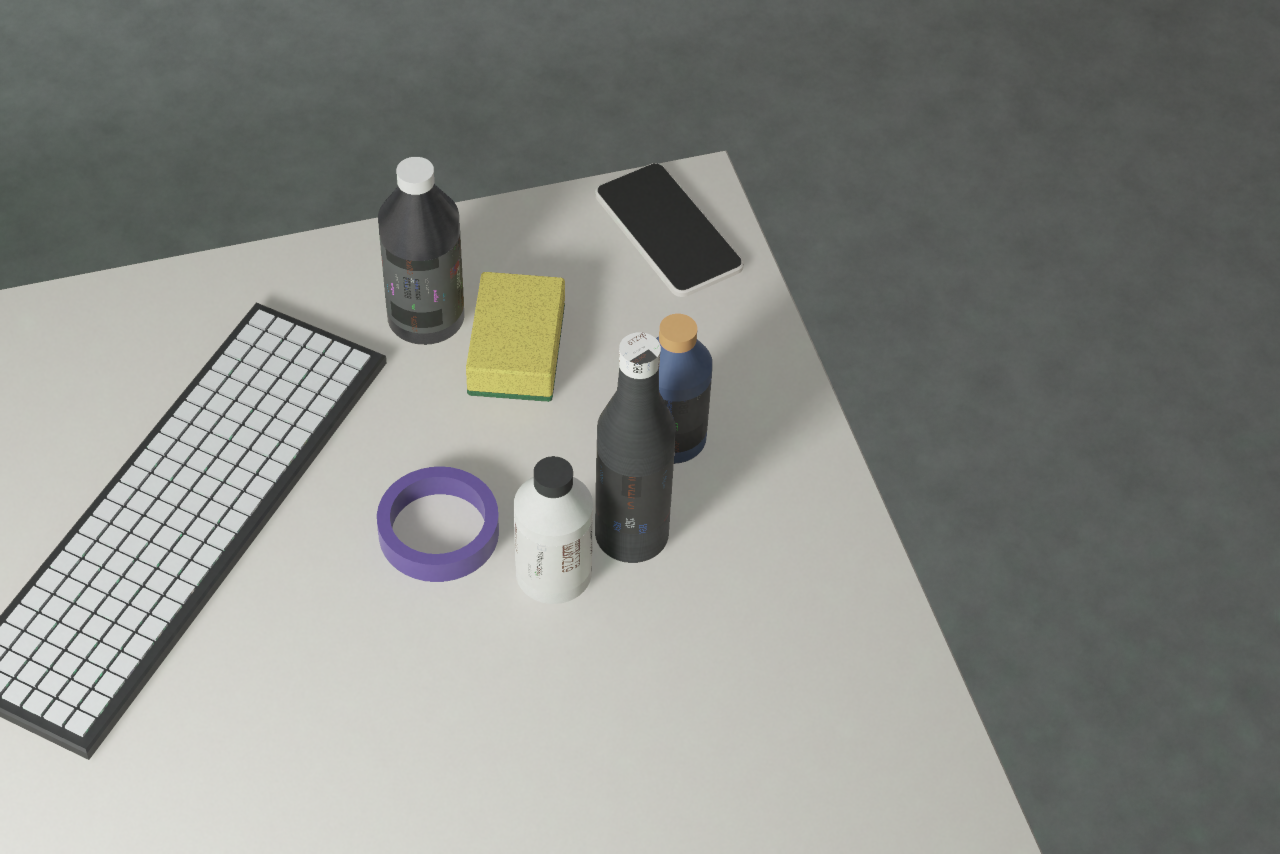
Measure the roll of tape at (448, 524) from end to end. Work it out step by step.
Physical span ≈ 9.6 cm
Edges: (377, 524), (498, 524)
Span in pixels = 498 - 377 = 121 px
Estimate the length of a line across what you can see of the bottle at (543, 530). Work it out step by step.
Physical span ≈ 5.9 cm
Edges: (514, 530), (592, 530)
Span in pixels = 592 - 514 = 78 px
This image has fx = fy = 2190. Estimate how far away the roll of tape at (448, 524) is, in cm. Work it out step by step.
Distance = focal length * physical span / span in pixels = 2190 * 9.6 / 121 = 173.8 cm
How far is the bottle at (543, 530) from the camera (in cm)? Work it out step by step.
Distance = focal length * physical span / span in pixels = 2190 * 5.9 / 78 = 165.7 cm
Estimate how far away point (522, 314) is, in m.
1.867
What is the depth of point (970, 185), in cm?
301.8
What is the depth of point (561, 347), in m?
1.892
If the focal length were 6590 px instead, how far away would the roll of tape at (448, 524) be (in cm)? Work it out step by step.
Distance = focal length * physical span / span in pixels = 6590 * 9.6 / 121 = 522.8 cm
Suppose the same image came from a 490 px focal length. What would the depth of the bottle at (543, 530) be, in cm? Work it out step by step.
Distance = focal length * physical span / span in pixels = 490 * 5.9 / 78 = 37.1 cm
